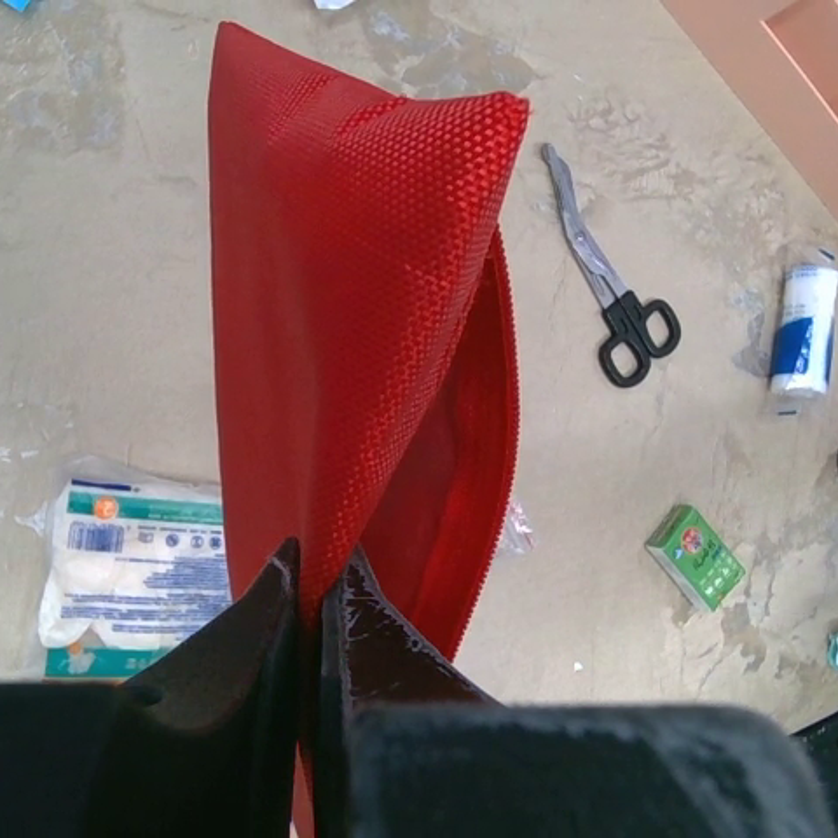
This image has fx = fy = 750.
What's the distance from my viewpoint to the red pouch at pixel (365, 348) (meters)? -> About 0.099 meters
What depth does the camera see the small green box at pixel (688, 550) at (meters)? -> About 0.435 meters
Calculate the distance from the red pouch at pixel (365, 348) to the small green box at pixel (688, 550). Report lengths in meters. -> About 0.393 meters
